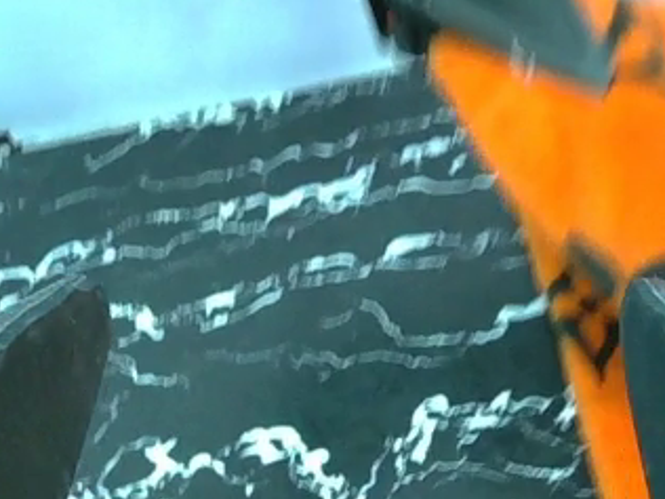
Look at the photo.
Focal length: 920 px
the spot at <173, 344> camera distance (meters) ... 0.466
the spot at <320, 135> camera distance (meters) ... 0.548
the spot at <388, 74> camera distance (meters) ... 0.574
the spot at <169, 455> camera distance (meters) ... 0.424
